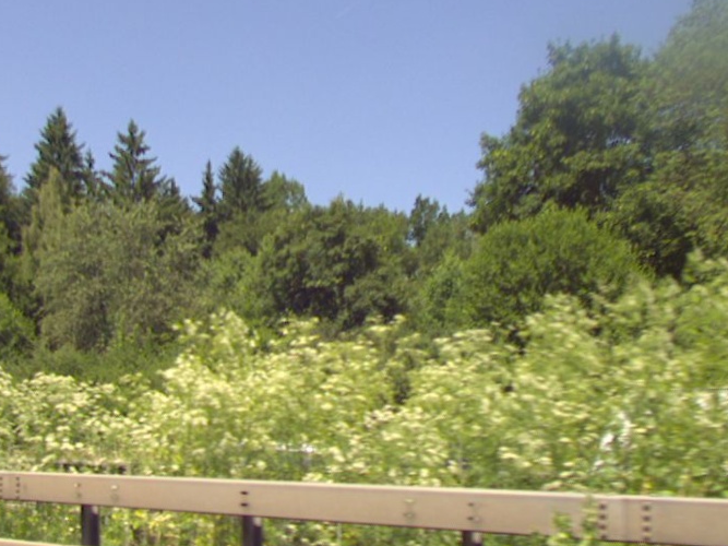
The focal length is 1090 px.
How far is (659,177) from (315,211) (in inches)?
688

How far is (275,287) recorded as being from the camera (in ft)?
177

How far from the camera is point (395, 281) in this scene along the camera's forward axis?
182ft

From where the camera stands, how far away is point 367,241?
5417 centimetres

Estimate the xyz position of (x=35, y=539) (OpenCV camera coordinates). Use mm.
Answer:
(-2544, 1999, 8043)

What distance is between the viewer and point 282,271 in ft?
179

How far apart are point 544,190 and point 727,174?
6403mm

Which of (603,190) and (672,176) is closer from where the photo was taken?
(672,176)

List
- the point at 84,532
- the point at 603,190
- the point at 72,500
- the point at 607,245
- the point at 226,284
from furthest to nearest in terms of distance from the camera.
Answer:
1. the point at 226,284
2. the point at 603,190
3. the point at 607,245
4. the point at 84,532
5. the point at 72,500

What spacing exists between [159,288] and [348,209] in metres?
12.2

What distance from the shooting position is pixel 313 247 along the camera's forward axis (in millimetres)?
53764

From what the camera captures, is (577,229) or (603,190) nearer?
(577,229)

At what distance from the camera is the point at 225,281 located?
7081cm

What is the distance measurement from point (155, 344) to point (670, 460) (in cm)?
5813

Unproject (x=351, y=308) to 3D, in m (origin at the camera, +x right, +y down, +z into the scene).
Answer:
(-0.67, 1.68, 52.70)

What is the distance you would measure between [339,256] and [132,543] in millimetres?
45671

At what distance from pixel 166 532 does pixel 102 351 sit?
176 feet

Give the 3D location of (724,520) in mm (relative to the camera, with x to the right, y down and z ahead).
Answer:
(1330, 908, 4256)

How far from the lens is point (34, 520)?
8140 mm

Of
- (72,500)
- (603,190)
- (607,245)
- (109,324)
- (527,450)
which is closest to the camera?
(527,450)

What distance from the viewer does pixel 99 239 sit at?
65.5 m

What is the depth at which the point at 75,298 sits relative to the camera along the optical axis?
59.4 m

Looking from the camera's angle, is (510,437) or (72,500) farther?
(72,500)
